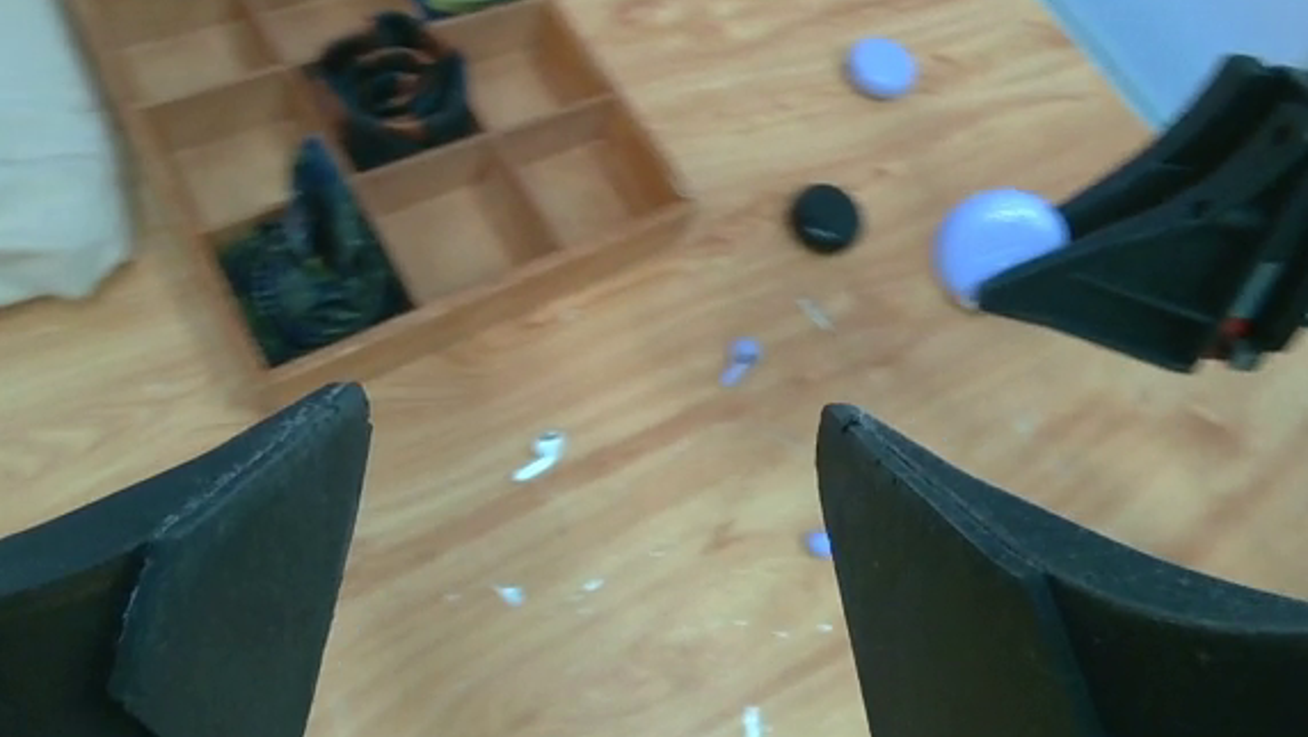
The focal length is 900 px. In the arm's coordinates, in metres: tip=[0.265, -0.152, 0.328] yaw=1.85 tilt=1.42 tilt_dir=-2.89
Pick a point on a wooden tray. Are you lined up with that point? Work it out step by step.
Wooden tray: pixel (508, 216)
Going straight down, the gripper lands at: (456, 682)
Error right in the image ≈ 0.003 m
Error up in the image ≈ 0.254 m
Image right, in the arm's axes = (cos(yaw), sin(yaw)) = (cos(1.85), sin(1.85)) = (-0.276, 0.961)
Image up, in the arm's axes = (-sin(yaw), cos(yaw)) = (-0.961, -0.276)
Move = error right × image right + error up × image up = 0.003 × (-0.276, 0.961) + 0.254 × (-0.961, -0.276) = (-0.245, -0.067) m
New position = tip + move = (0.265, -0.152) + (-0.245, -0.067) = (0.020, -0.219) m
Length of the move = √((-0.245)² + (-0.067)²) = 0.254 m
Lined up (within 0.02 m)? 0.254 ≥ 0.02, so no
